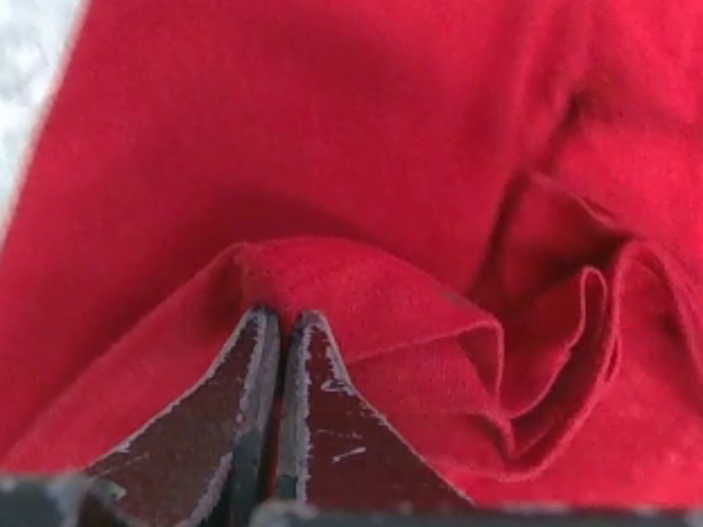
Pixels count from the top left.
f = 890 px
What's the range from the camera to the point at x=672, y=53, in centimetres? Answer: Roughly 24.1cm.
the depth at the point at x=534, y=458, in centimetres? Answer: Maybe 21.6cm.
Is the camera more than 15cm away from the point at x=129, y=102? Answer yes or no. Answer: Yes
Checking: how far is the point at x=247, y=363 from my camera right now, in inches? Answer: Around 4.5in.
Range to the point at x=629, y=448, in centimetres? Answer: That's 25.0cm.
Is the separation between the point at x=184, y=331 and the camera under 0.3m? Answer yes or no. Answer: Yes
